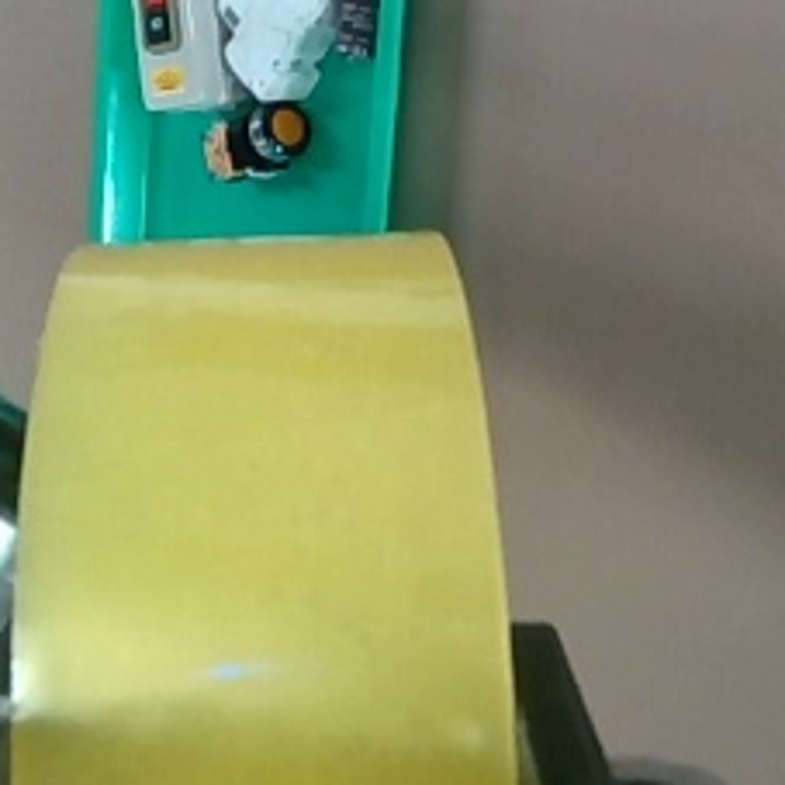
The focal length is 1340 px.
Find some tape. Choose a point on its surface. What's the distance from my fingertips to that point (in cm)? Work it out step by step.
Where the fingertips would meet: pixel (294, 689), depth: about 16.4 cm
Tape: pixel (261, 662), depth: about 12.9 cm
Ahead = object depth - fingertip depth = 12.9 - 16.4 = -3.5 cm
Right of the fingertips: about -0.1 cm
Down from the fingertips: about -1.5 cm
Distance = sqrt(ahead^2 + right^2 + down^2) = sqrt((-3.5)^2 + (-0.1)^2 + (-1.5)^2) = 3.8 cm
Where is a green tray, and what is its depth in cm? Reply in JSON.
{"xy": [153, 195], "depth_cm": 88.0}
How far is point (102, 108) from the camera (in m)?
0.88
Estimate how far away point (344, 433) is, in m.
0.14
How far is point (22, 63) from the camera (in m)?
1.00
